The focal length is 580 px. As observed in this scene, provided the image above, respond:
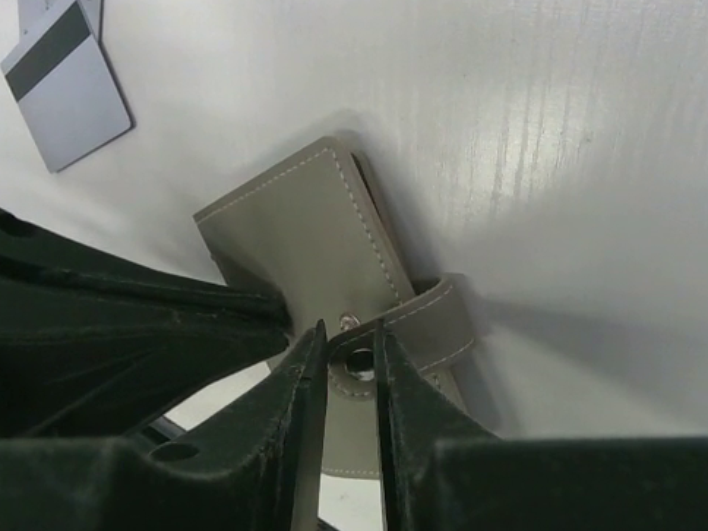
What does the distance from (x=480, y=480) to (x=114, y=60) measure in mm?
225

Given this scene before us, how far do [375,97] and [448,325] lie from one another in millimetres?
63

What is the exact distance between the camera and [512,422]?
0.16 meters

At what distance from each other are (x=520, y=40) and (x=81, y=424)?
0.522 ft

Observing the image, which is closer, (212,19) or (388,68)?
(388,68)

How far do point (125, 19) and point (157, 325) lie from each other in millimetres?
115

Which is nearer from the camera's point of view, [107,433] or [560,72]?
[560,72]

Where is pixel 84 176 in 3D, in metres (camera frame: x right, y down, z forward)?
(-0.123, -0.041, 0.264)

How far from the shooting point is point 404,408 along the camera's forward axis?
90 mm

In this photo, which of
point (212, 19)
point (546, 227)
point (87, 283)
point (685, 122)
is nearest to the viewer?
point (685, 122)

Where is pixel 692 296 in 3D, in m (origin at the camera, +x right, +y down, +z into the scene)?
(0.072, 0.007, 0.119)

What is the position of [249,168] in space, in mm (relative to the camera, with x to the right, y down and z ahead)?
(-34, -32, 191)

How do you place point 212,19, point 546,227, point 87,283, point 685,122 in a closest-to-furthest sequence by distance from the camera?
1. point 685,122
2. point 546,227
3. point 87,283
4. point 212,19

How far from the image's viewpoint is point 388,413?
9.3 cm

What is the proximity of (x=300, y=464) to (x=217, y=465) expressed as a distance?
0.02m

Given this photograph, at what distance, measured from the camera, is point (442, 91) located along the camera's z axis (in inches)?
5.41

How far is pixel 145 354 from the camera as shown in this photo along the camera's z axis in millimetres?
166

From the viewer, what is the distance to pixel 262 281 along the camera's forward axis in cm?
18.5

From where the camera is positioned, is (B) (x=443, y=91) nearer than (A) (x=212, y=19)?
Yes

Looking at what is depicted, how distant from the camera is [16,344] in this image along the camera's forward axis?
14.9cm

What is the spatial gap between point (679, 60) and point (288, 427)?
9.6cm

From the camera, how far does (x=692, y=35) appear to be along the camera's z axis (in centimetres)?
10.2

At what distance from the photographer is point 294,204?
0.537ft
